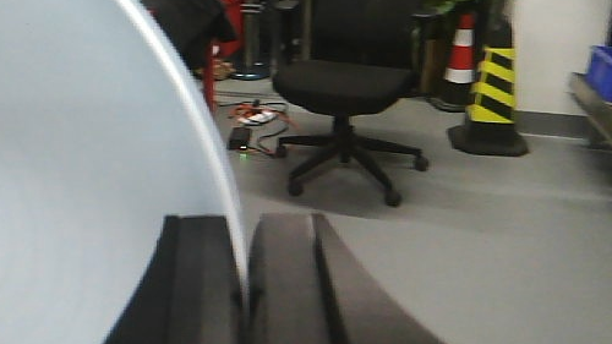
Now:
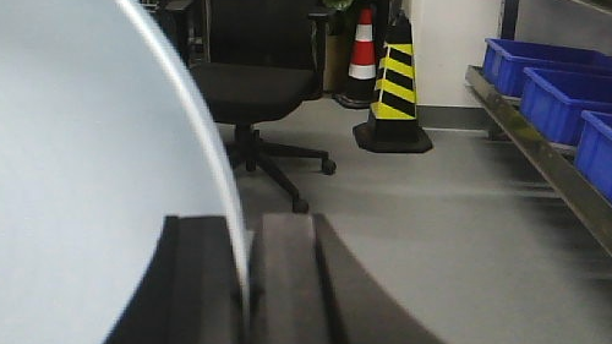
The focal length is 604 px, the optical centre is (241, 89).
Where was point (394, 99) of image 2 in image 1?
[492, 103]
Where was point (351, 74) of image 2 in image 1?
[448, 77]
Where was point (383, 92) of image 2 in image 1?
[481, 95]
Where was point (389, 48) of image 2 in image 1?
[490, 52]
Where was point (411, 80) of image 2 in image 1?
[511, 84]
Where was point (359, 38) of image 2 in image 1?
[457, 43]
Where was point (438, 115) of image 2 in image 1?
[538, 121]
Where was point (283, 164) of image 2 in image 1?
[378, 158]
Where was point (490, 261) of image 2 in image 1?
[580, 261]
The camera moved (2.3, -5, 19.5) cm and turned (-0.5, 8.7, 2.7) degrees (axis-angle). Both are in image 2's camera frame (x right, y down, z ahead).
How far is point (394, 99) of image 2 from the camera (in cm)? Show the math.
Match in image 1: (492, 103)
Lens distortion: small
Without the rotation = (492, 103) rotated by (0.5, -8.7, -2.7) degrees = (390, 88)
Disparity in y = 88 − 99 = -11 px
Pixels from centre = 88 − 89 = -1 px
Depth = (focal length × move down − pixels from centre × move ahead) ÷ disparity = (604 × (-5) − (-1) × 19.5) ÷ (-11) = (-3020 − (-19.5)) ÷ (-11) = -3000.5 ÷ (-11) = 272.8 cm
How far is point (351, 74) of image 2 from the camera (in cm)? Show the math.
Match in image 1: (448, 77)
Lens distortion: small
Without the rotation = (448, 77) rotated by (0.5, -8.7, -2.7) degrees = (349, 65)
Disparity in y = 65 − 74 = -9 px, too small to triangulate
Depth ≈ 326.7 cm
